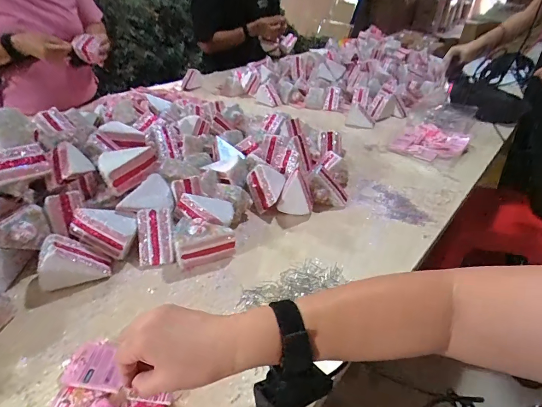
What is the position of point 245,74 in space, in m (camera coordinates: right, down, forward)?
(-0.098, -0.497, 1.361)

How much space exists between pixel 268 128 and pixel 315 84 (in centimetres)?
45.9

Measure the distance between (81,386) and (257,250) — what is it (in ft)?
0.984

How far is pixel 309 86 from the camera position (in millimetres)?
1279

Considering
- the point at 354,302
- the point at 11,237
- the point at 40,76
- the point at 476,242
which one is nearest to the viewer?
the point at 354,302

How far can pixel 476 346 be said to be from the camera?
287mm

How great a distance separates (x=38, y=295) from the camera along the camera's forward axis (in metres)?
0.478

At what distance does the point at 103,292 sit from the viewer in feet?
1.587

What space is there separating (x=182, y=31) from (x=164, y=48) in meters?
0.188

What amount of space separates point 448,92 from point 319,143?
0.752 meters

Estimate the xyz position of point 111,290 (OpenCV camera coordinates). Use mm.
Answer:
(-219, 120, 486)

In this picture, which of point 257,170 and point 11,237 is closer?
point 11,237

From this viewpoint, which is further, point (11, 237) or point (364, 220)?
point (364, 220)

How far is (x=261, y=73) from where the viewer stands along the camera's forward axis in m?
1.366

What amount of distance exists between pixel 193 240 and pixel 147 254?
7.8 centimetres

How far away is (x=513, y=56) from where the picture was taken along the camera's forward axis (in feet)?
4.292

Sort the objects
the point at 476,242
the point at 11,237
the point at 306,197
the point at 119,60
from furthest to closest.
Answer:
the point at 119,60 → the point at 476,242 → the point at 306,197 → the point at 11,237

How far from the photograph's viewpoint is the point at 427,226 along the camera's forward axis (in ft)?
2.154

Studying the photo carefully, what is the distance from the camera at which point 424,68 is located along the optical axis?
4.777 ft

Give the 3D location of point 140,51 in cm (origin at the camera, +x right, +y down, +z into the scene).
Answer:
(-92.5, -107.6, 251.5)

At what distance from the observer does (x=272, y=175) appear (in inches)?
26.65

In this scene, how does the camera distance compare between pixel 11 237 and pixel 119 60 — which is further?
pixel 119 60

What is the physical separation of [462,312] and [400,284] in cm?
5.5
